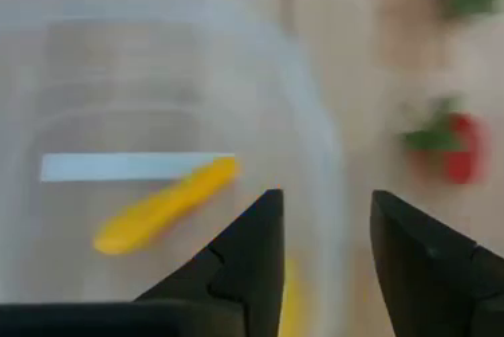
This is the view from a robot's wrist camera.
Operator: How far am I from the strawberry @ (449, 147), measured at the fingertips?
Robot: I estimate 4.0 in.
